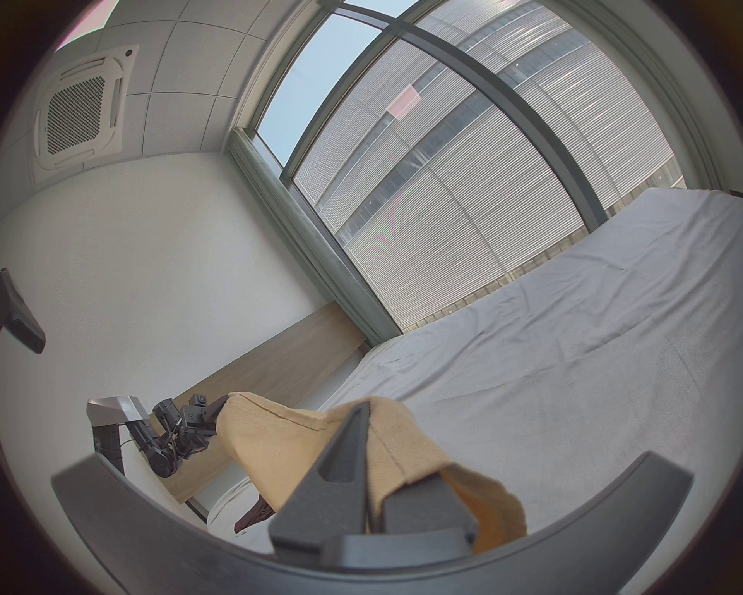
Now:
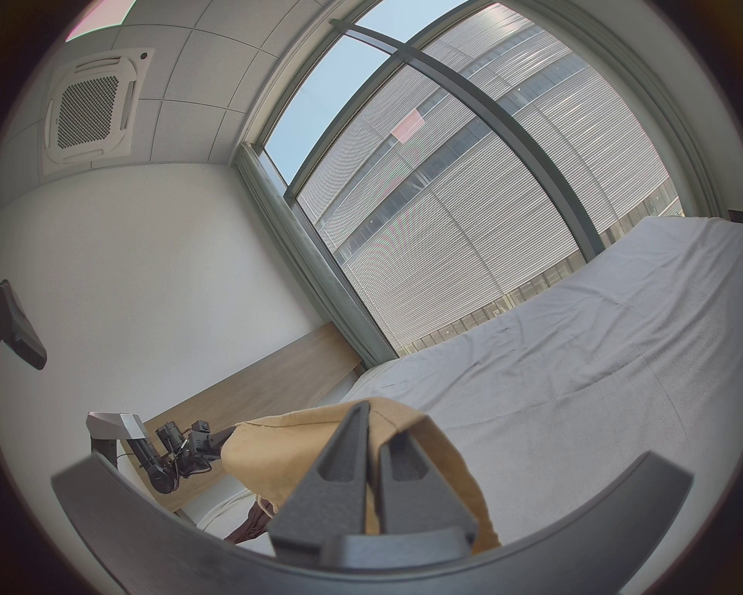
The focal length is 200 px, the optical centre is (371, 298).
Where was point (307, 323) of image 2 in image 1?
[309, 304]
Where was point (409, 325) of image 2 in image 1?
[414, 305]
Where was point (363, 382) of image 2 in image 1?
[369, 360]
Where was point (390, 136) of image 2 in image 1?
[386, 114]
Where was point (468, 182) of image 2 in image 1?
[468, 153]
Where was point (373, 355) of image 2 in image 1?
[377, 333]
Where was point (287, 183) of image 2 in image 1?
[282, 164]
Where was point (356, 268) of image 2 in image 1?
[358, 250]
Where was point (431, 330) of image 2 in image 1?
[435, 305]
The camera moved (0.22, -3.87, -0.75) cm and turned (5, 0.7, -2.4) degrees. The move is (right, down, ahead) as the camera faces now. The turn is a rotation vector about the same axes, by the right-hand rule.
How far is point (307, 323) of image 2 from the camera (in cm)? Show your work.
In image 1: (309, 304)
Lens distortion: small
Without the rotation = (309, 304) rotated by (-5, -0.7, 2.4) degrees = (305, 319)
Parallax in y = 319 - 323 = -4 px, too small to triangulate
Depth by eye ≈ 147.9 cm
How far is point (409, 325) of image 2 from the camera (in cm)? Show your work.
In image 1: (414, 305)
Lens distortion: small
Without the rotation = (414, 305) rotated by (-5, -0.7, 2.4) degrees = (411, 324)
Parallax in x = 411 - 409 = 2 px, too small to triangulate
Depth by eye ≈ 139.1 cm
